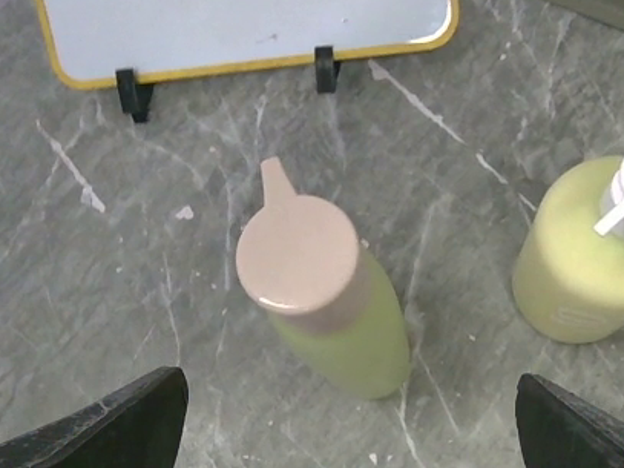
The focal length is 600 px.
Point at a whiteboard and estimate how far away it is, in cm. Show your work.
Pixel: (166, 6)
Edges: (40, 13), (457, 13)
Span in the image = 457 - 40 = 417 px
Actual span ≈ 30.0 cm
Depth = focal length * actual span / span in the image = 600 * 30.0 / 417 = 43.2 cm
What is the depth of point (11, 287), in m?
0.446
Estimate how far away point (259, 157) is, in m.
0.444
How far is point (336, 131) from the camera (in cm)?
44.1
